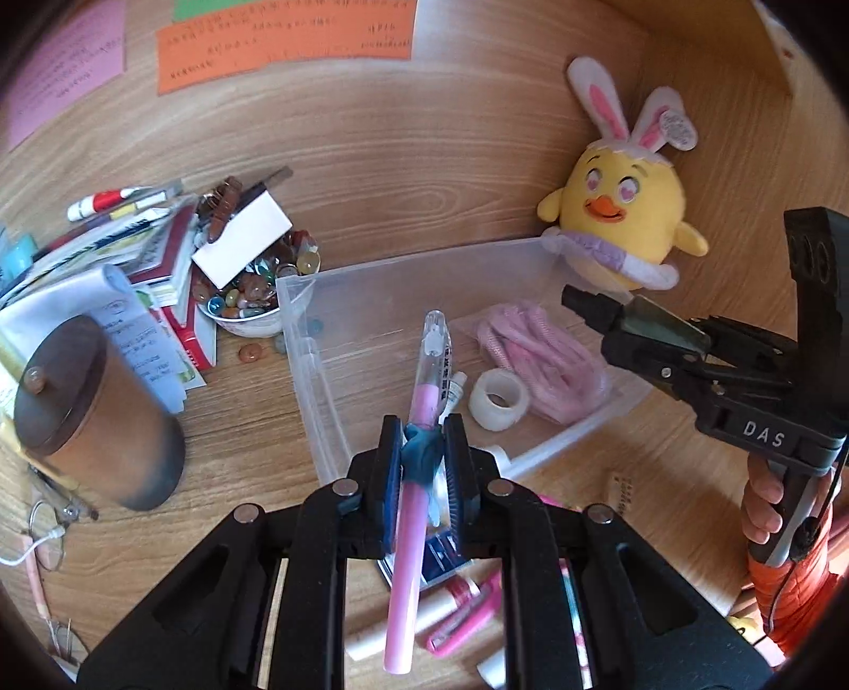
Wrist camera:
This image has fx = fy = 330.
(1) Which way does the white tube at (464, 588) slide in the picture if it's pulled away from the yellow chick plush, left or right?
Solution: left
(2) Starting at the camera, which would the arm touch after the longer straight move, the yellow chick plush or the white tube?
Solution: the yellow chick plush
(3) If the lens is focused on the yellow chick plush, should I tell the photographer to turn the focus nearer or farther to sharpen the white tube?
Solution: nearer
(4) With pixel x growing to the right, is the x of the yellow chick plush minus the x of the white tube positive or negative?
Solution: positive
